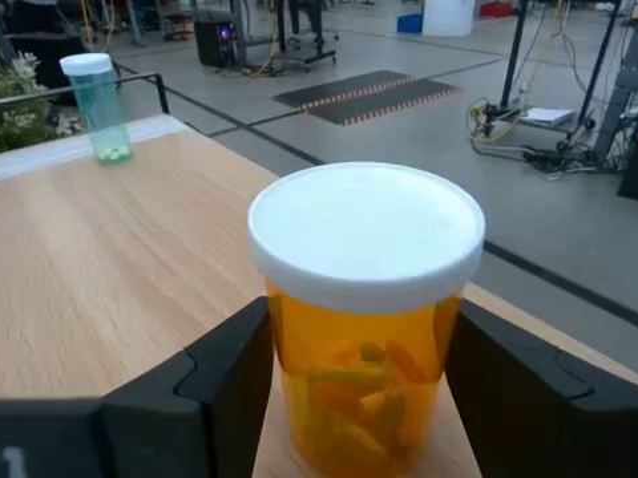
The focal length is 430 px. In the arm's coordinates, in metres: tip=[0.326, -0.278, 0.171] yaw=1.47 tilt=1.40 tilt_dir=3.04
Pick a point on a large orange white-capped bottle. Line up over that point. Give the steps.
Large orange white-capped bottle: pixel (366, 331)
Spot straight below the gripper: (360, 319)
Offset right in the picture ≈ -0.001 m
Offset up in the picture ≈ -0.022 m
Picture right, in the arm's axes = (cos(yaw), sin(yaw)) = (cos(1.47), sin(1.47)) = (0.101, 0.995)
Picture up, in the arm's axes = (-sin(yaw), cos(yaw)) = (-0.995, 0.101)
Move = offset right · picture right + offset up · picture up = -0.001 · (0.101, 0.995) + (-0.022) · (-0.995, 0.101) = (0.022, -0.003) m
Target = tip + move = (0.326, -0.278) + (0.022, -0.003) = (0.348, -0.281) m
Distance to move = √(0.022² + (-0.003)²) = 0.022 m
Already lined up (within 0.02 m)? 0.022 ≥ 0.02, so no
